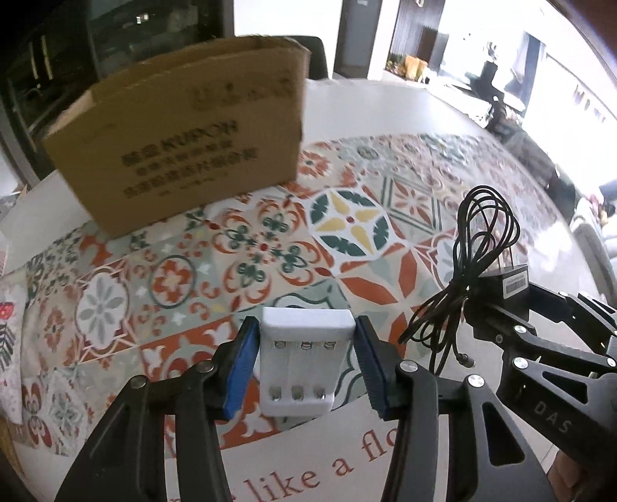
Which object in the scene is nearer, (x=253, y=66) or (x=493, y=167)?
(x=253, y=66)

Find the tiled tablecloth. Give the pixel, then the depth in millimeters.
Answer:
(270, 247), 215 millimeters

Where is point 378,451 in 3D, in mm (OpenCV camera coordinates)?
(56, 145, 133)

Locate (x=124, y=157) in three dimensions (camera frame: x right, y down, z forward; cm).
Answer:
(-15.0, -8.7, 14.0)

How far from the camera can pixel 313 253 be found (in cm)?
21.5

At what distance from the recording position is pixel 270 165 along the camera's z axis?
22.3 centimetres

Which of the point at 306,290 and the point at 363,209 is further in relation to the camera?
the point at 363,209

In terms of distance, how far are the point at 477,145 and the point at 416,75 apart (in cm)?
221.8

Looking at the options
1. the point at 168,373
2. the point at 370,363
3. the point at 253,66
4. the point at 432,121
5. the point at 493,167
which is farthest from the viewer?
the point at 432,121

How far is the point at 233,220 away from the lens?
22.7 cm

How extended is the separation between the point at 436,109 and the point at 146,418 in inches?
28.61

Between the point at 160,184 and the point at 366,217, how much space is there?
209 mm

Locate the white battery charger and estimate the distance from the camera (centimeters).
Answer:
(305,367), 12.3 centimeters

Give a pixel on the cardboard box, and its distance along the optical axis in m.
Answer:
(185, 155), 0.171 m

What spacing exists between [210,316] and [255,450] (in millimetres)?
112

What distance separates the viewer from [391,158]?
0.302 metres

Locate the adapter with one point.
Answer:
(509, 282)

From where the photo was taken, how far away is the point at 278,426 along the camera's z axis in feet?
0.467

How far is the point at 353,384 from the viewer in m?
0.161

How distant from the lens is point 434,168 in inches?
12.01

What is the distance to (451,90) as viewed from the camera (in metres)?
1.864
